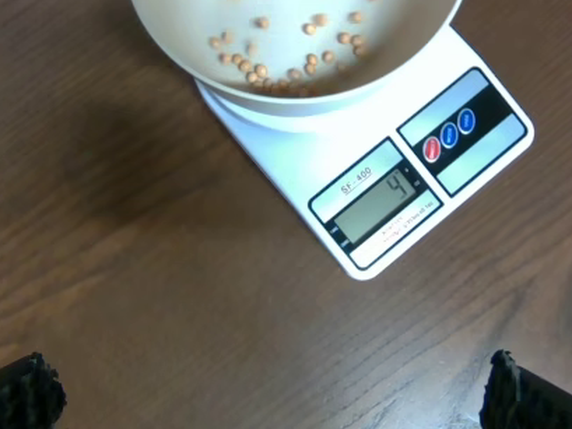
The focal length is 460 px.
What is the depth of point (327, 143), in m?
0.29
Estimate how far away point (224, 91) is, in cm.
20.8
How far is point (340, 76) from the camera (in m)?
0.27
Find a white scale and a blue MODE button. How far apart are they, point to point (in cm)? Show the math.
White scale: pixel (375, 165), depth ≈ 28.6 cm
Blue MODE button: pixel (465, 116), depth ≈ 28.9 cm
Gap in the image plane ≈ 6.6 cm
Depth gap = 28.9 − 28.6 = 0.3 cm
Straight-line distance = √(gap in the image plane² + depth gap²) = √(6.6² + 0.3²) = 6.6 cm
